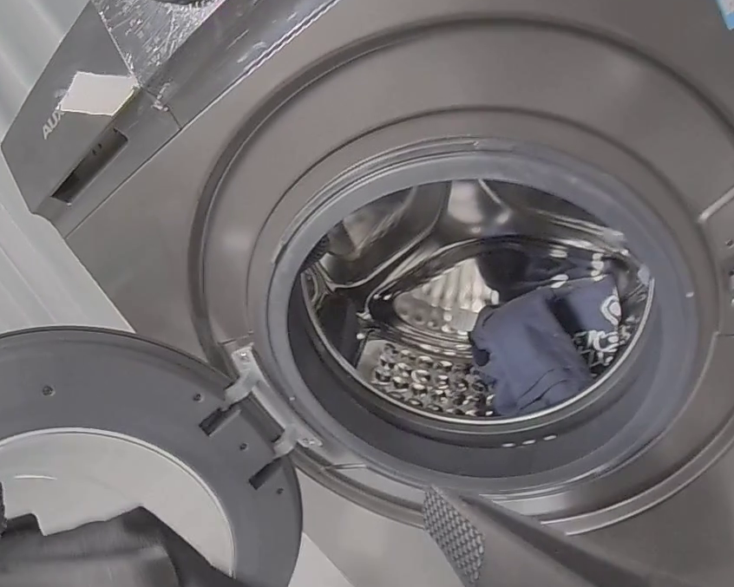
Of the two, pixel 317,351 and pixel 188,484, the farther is pixel 317,351.
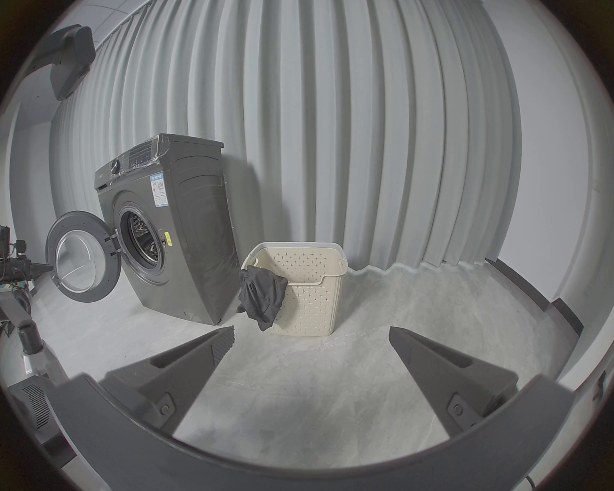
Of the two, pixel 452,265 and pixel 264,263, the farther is pixel 452,265.
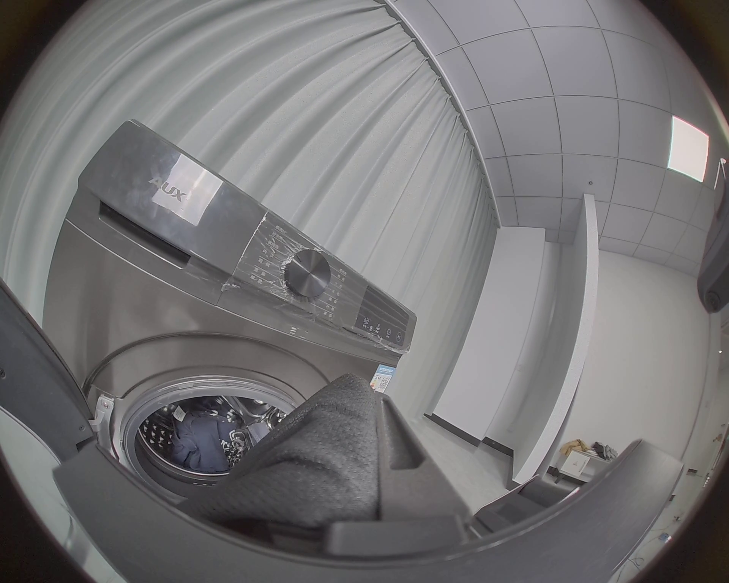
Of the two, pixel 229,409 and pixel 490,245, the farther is pixel 490,245.
